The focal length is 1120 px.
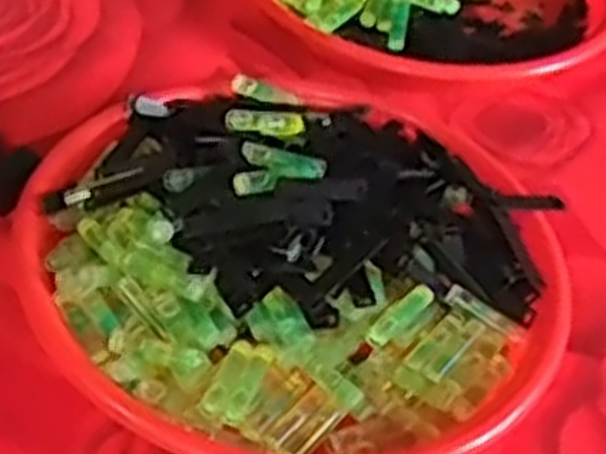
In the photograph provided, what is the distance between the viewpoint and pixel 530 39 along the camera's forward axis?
720 mm

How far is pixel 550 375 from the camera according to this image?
511 mm

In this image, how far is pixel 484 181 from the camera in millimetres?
576

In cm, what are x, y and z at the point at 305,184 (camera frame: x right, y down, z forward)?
(0.1, -2.0, 51.8)

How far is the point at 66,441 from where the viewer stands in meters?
0.472

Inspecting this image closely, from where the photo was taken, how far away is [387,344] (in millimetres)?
504

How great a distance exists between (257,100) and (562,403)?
22.3 cm

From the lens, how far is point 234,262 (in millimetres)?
486

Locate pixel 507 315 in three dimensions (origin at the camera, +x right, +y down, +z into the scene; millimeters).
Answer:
(94, 41, 525)

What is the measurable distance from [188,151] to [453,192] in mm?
134

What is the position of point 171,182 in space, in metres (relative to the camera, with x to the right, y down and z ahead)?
(-0.061, -0.021, 0.517)

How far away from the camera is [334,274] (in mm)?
510

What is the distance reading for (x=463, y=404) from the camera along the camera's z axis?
49.6cm

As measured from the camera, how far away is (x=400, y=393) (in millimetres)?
501

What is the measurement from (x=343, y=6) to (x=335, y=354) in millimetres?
272

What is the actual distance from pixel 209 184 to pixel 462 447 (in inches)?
6.29
